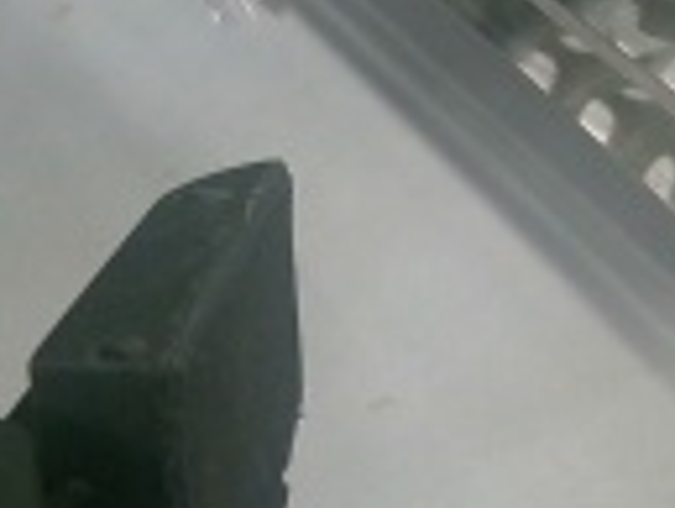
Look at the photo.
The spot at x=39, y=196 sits 26 cm from the camera.
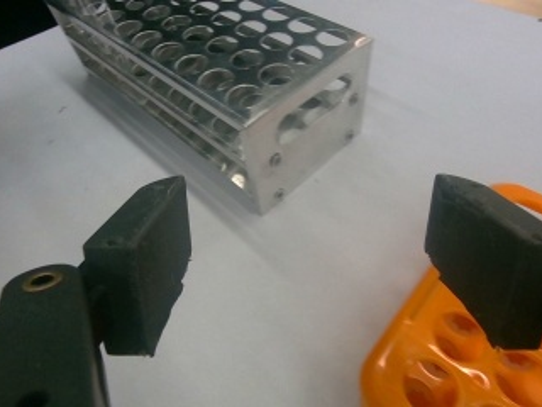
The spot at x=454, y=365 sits 13 cm from the camera.
